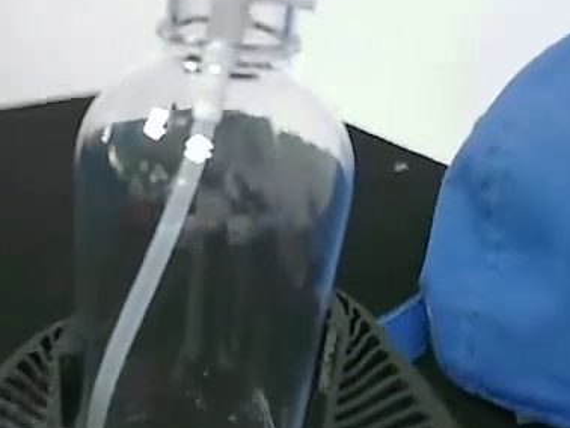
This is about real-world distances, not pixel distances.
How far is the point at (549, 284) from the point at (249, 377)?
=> 11.8 centimetres
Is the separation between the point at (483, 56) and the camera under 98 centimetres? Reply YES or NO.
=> YES
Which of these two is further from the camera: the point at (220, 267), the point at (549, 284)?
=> the point at (549, 284)
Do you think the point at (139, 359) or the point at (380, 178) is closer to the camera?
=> the point at (139, 359)
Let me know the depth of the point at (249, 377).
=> 11.5 centimetres
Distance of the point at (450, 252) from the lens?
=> 22.9 centimetres
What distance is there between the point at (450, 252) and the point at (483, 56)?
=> 21.1 centimetres
